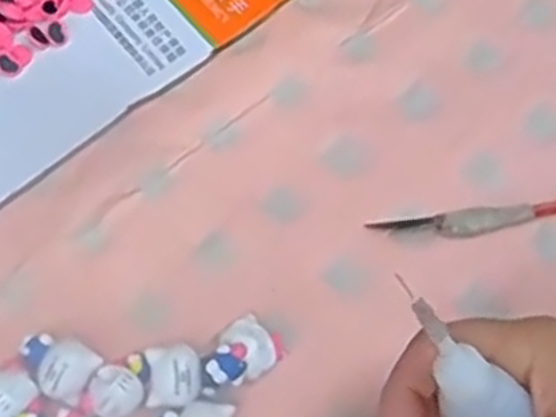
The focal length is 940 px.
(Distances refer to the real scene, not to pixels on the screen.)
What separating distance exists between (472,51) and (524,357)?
203 mm

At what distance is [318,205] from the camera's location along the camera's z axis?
430 millimetres

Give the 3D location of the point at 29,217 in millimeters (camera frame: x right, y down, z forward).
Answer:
(-111, 4, 418)

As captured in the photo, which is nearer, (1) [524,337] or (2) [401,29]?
(1) [524,337]

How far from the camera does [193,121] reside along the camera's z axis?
0.44 m

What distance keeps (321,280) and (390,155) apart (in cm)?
6.9

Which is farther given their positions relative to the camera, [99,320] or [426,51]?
[426,51]

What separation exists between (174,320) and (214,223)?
48 millimetres

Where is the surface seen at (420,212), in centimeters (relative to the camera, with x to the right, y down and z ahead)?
(6.5, 0.2, 42.8)

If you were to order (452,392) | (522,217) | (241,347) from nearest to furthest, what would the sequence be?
(452,392)
(241,347)
(522,217)

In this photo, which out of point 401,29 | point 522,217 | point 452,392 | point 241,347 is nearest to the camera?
point 452,392

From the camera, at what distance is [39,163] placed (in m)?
0.42

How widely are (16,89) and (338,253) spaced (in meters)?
0.17

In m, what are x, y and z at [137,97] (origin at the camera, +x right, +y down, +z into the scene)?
(-0.065, -0.051, 0.434)

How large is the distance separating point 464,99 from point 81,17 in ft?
0.61

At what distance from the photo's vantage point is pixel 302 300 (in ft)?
1.35

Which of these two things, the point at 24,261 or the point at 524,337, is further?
the point at 24,261

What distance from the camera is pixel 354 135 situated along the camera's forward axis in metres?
0.44

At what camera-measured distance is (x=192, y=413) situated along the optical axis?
0.38 meters

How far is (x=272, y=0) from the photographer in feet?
1.50

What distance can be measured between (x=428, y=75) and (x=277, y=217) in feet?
0.34

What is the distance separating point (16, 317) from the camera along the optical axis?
40.6 centimetres

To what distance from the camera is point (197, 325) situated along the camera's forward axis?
1.340 feet
